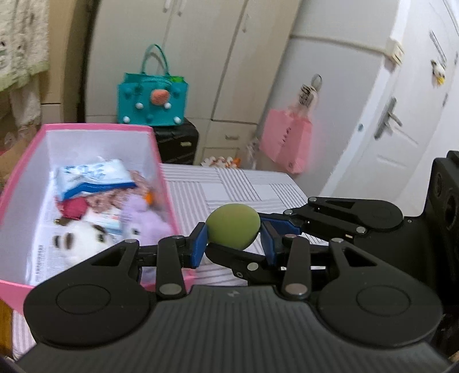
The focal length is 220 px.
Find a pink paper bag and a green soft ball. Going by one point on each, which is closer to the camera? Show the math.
Pink paper bag: pixel (286, 139), depth ≈ 107.3 cm
Green soft ball: pixel (233, 225), depth ≈ 15.1 cm
Depths: 15.1 < 107.3
Answer: green soft ball
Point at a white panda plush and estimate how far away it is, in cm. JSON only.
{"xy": [83, 240], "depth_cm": 18.1}
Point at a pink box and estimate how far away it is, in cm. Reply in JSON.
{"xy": [58, 145], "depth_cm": 28.6}
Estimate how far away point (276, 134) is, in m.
1.13
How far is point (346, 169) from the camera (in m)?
0.91
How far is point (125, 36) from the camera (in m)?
0.72
